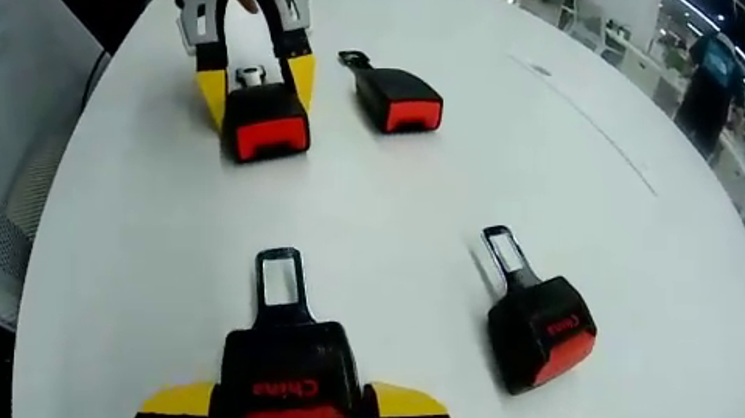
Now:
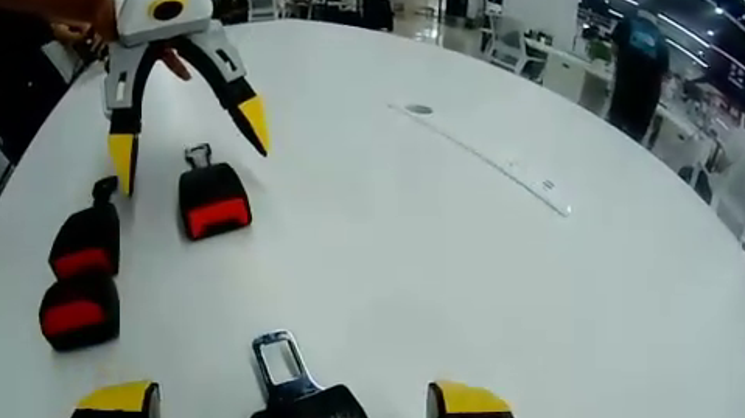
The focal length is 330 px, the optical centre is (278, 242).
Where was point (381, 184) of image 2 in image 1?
[527, 120]
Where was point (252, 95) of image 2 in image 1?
moved
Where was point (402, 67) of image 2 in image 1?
[507, 25]
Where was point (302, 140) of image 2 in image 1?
[448, 66]
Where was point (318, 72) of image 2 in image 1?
[434, 11]
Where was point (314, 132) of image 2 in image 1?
[456, 62]
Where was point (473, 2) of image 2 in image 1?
out of view
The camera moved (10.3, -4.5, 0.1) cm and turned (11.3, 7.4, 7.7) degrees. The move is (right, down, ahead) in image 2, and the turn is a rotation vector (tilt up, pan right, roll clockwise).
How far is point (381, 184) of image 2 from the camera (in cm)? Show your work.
Match in image 1: (527, 120)
Lens distortion: too large to triangulate
Depth ≈ 29.1 cm
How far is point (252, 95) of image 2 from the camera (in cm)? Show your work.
Match in image 1: it moved, so can't triangulate
Depth ≈ 24.7 cm
